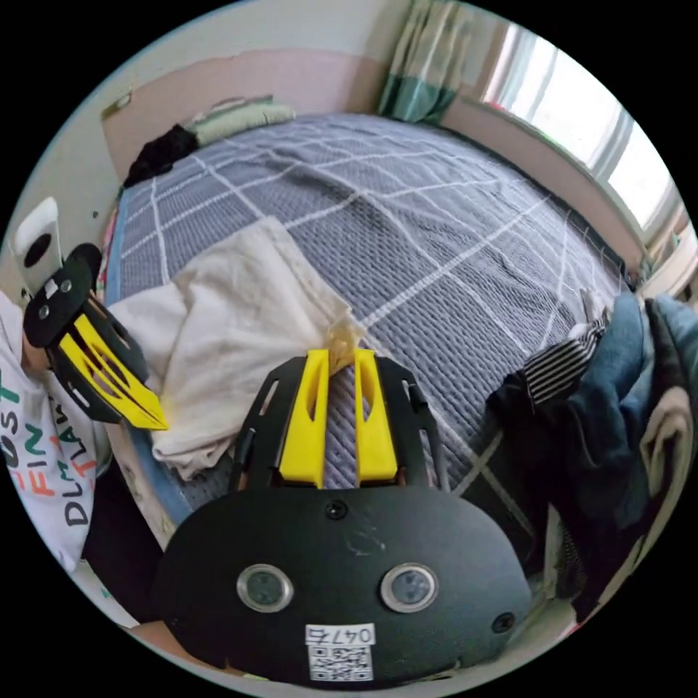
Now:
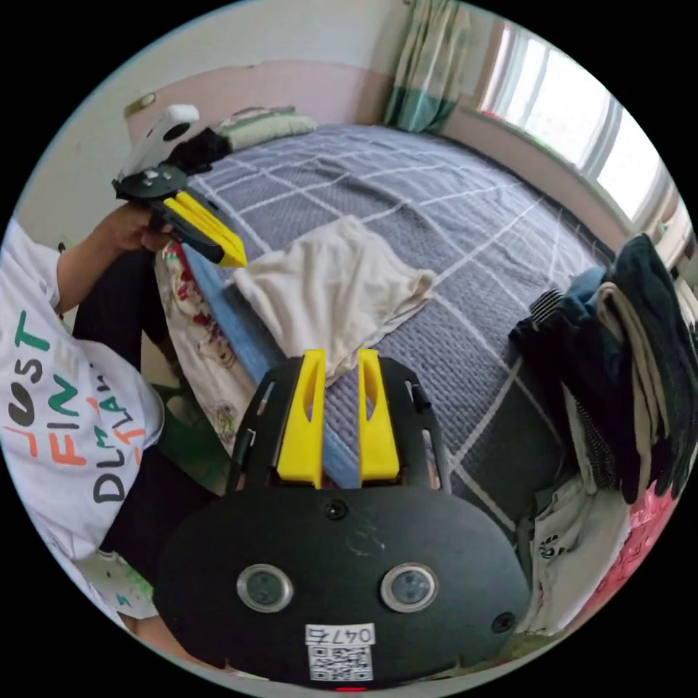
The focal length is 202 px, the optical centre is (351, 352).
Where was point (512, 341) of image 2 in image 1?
[491, 409]
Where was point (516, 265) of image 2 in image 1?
[515, 280]
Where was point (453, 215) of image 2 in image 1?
[432, 210]
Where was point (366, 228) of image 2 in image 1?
[288, 236]
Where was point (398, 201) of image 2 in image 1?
[351, 192]
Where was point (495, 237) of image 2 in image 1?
[489, 239]
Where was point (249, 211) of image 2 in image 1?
[173, 224]
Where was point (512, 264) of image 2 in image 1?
[509, 278]
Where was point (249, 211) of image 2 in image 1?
[174, 223]
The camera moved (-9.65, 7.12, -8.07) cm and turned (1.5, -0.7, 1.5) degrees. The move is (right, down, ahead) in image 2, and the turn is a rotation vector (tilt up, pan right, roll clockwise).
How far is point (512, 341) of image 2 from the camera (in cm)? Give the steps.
Match in image 1: (491, 409)
Lens distortion: too large to triangulate
Depth: about 24.2 cm
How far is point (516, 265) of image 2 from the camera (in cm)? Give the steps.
Match in image 1: (515, 280)
Lens distortion: too large to triangulate
Depth: about 32.2 cm
